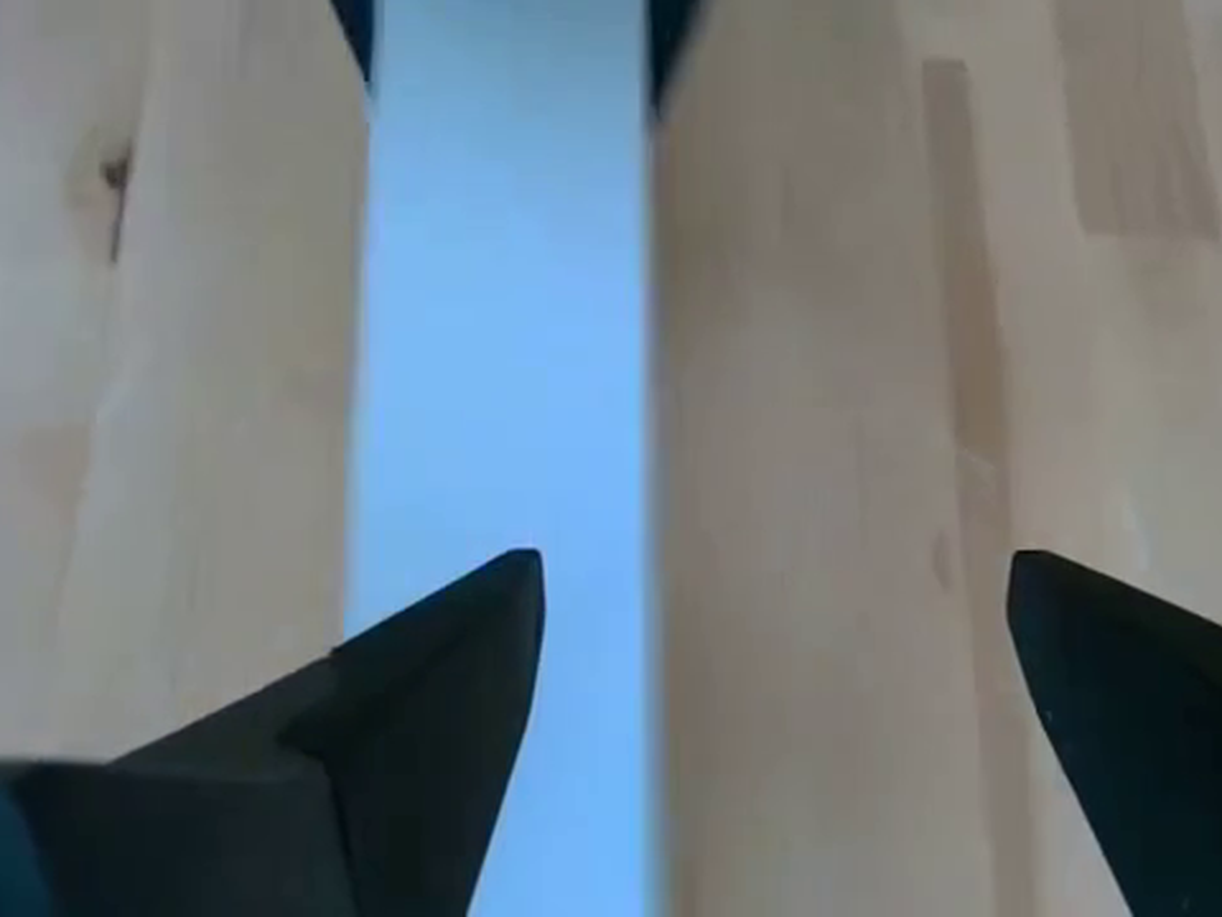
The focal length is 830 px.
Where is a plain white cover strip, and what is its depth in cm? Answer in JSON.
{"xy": [502, 327], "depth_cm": 14.5}
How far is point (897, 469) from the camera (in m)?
0.216
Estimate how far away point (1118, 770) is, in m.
0.085
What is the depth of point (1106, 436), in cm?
22.3
